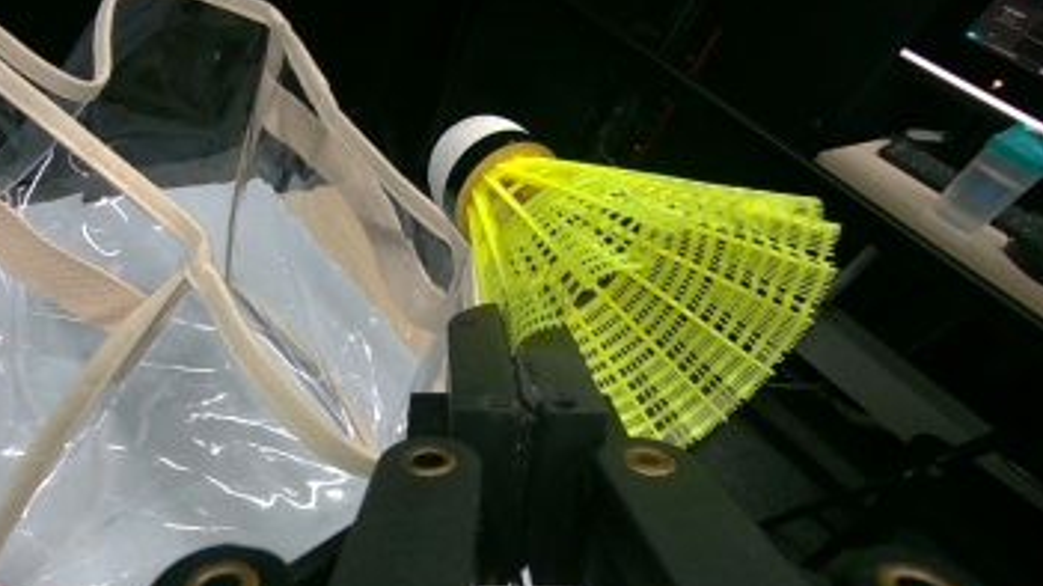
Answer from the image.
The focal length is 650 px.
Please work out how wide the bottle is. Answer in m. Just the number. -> 0.077
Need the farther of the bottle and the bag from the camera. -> bottle
